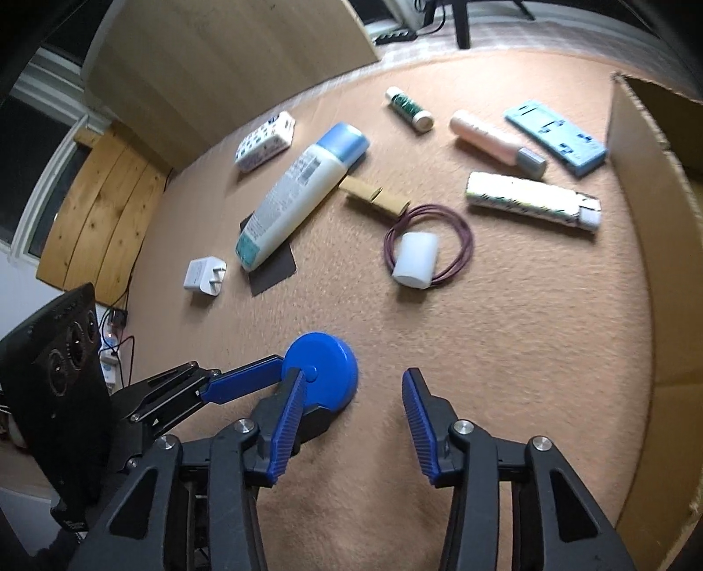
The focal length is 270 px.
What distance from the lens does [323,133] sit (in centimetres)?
23.5

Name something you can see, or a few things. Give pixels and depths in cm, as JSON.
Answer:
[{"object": "tape measure", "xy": [325, 364], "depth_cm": 14.7}]

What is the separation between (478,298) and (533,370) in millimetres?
46

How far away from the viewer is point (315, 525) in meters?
0.133

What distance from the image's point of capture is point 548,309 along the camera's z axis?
107 millimetres

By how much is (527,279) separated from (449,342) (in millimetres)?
53

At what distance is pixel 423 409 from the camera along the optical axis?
87 mm

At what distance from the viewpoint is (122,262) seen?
0.479 meters

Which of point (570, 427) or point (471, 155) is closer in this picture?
point (570, 427)

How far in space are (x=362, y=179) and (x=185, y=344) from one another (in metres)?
0.249

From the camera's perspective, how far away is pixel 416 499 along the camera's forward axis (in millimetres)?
113

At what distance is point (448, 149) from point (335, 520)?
25.6cm

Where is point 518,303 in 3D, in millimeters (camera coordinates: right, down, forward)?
(82, -1, 116)

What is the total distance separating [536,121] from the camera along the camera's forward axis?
0.122 metres

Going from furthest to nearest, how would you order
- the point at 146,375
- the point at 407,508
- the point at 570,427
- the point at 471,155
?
1. the point at 146,375
2. the point at 471,155
3. the point at 407,508
4. the point at 570,427

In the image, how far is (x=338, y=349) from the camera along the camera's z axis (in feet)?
0.479

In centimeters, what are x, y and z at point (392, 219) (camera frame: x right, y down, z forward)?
(2.5, -5.5, 16.6)

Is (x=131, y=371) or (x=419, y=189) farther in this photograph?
(x=131, y=371)
